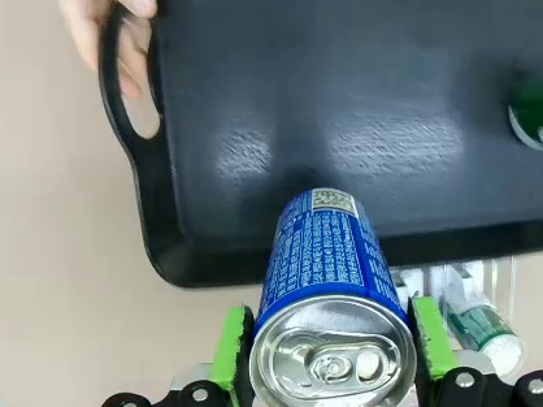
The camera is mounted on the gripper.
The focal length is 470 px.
- Find the depth of the surface at x=202, y=221. Measure in centimetres.
- 33.0 centimetres.
- Does the blue Pocari Sweat can at x=325, y=308 sit beyond the 30 centimetres mark from the camera? True or false?
- False.
- Which of these two is further from the camera: the surface at x=31, y=44, the surface at x=537, y=61?
- The surface at x=31, y=44.
